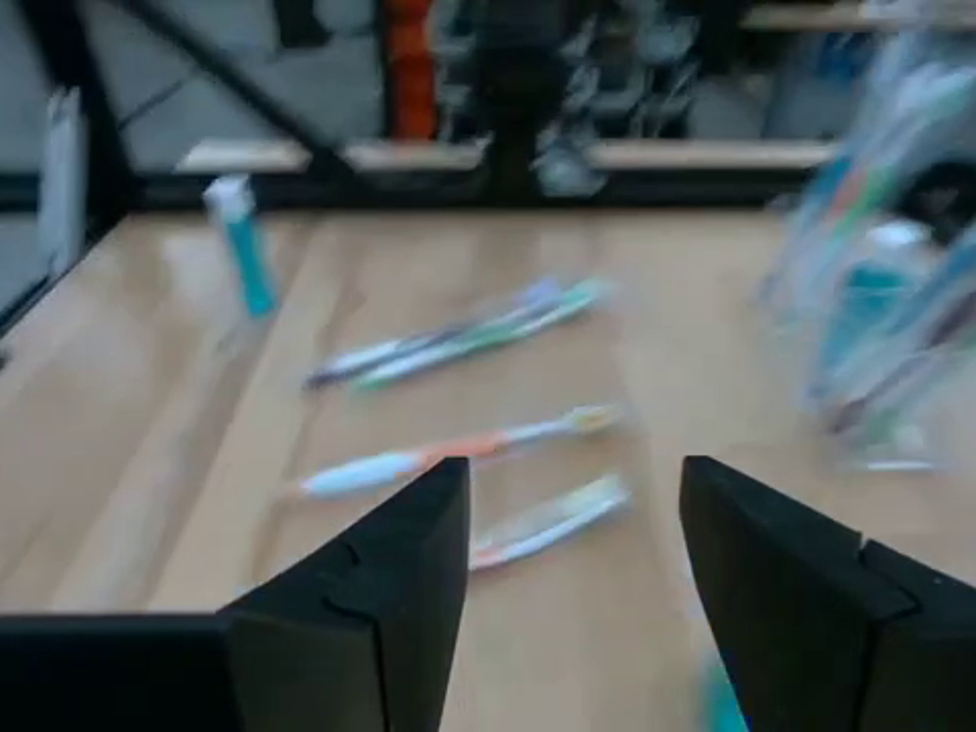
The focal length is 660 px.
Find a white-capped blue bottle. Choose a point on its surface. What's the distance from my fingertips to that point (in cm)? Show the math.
Where the fingertips would meet: pixel (574, 481), depth: about 10.9 cm
White-capped blue bottle: pixel (230, 202), depth: about 42.7 cm
Forward = object depth - fingertip depth = 42.7 - 10.9 = 31.8 cm
Right of the fingertips: about -19.4 cm
Down from the fingertips: about -12.8 cm
Straight-line distance = sqrt(forward^2 + right^2 + down^2) = sqrt(31.8^2 + (-19.4)^2 + (-12.8)^2) = 39.4 cm
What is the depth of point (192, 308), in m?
0.479
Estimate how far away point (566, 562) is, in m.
0.307
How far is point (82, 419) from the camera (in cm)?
38.2
